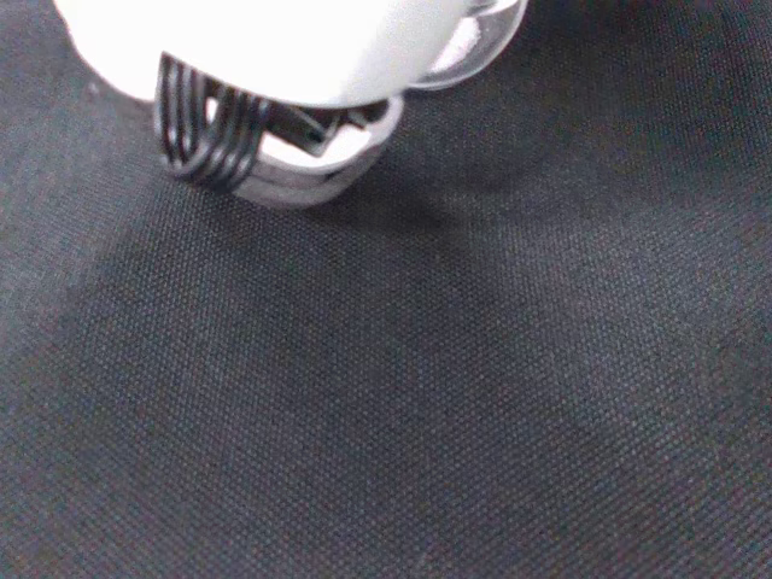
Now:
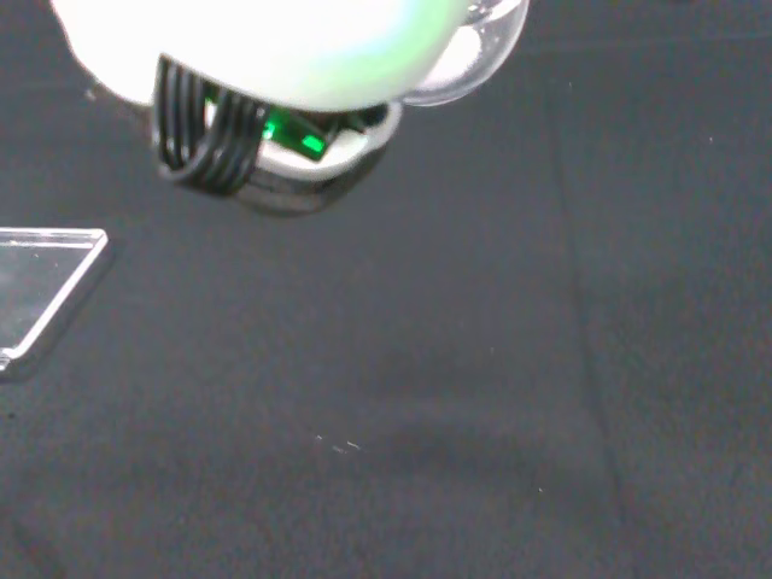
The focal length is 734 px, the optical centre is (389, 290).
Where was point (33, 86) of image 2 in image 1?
out of view
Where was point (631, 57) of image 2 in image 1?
out of view
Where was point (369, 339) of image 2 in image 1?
out of view
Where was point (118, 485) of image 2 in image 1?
out of view
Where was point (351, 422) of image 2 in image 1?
out of view
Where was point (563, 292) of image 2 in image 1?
out of view
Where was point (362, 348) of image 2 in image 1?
out of view
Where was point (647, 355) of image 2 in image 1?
out of view
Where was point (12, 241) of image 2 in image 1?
out of view
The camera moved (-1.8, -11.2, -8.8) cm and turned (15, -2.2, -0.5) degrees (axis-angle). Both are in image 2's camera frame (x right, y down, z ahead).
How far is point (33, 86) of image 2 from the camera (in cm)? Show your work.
Match in image 1: out of view, so can't triangulate
Estimated depth ≈ 58.4 cm
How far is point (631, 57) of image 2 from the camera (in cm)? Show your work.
Match in image 1: out of view, so can't triangulate
Estimated depth ≈ 51.5 cm
